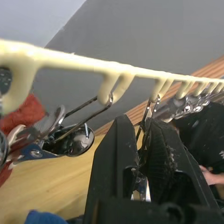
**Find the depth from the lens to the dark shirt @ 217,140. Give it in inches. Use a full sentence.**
From the lens, the dark shirt @ 217,140 is about 35.8 inches away.

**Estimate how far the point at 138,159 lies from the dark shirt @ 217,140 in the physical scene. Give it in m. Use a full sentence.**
The real-world distance between the dark shirt @ 217,140 and the point at 138,159 is approximately 1.010 metres.

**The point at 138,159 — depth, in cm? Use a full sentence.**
The estimated depth of the point at 138,159 from the camera is 6.6 centimetres.

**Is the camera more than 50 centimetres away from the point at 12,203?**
nope

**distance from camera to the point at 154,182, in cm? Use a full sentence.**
The point at 154,182 appears at a camera distance of 7.3 centimetres.

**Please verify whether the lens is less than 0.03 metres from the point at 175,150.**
nope

